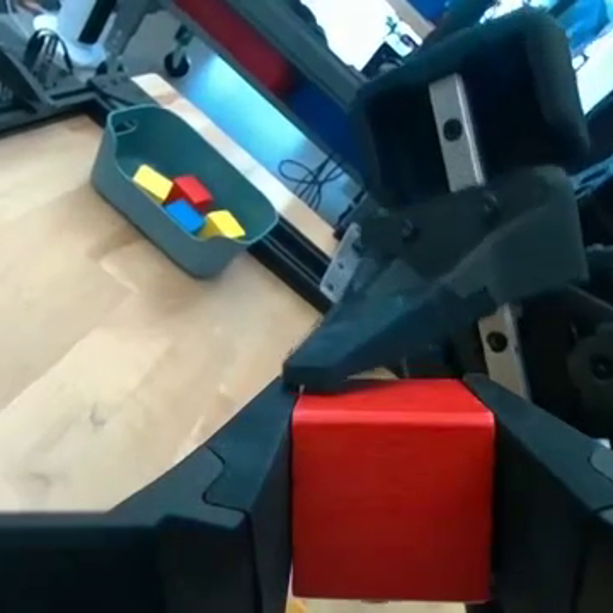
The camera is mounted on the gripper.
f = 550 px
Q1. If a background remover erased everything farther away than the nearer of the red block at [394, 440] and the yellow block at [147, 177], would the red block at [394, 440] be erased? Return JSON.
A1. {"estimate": "no"}

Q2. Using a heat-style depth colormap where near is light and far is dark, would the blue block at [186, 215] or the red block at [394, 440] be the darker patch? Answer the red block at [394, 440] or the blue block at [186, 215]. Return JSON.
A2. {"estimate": "the blue block"}

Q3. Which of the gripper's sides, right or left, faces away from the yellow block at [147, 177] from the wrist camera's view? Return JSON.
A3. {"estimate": "right"}

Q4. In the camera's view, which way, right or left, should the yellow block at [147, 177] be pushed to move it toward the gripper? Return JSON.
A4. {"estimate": "right"}

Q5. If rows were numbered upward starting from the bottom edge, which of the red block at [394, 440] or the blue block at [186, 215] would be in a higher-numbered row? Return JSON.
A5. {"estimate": "the blue block"}

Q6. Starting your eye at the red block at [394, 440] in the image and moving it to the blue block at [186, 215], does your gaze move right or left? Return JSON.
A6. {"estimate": "left"}

